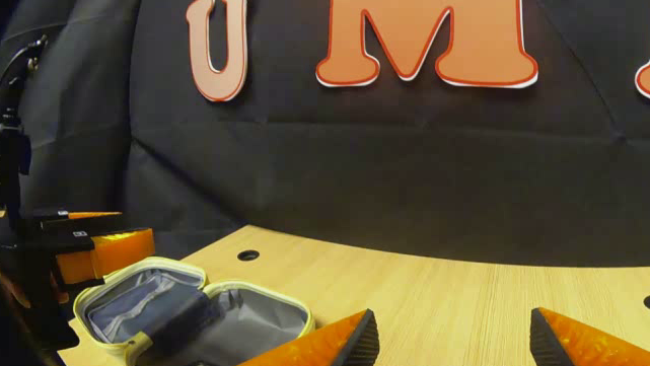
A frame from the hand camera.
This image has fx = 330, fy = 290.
Estimate how far from the lens the point at [266, 155] is. In metres, please. Digits only. -> 0.709
Length of the straight line joining the table near [447, 284] and the suitcase near [204, 314], in metres? Digits only. -> 0.409
How much distance separates the camera from the suitcase near [204, 314], in metres? Digits only. -> 0.456
Say the depth of the table near [447, 284]. In metres, please. Digits only. -> 0.517
How far does the camera sit from the point at [232, 159], in metres? Digits only. -> 0.775
Which is nearer in depth, the point at [251, 235] or the point at [632, 222]? -> point at [632, 222]
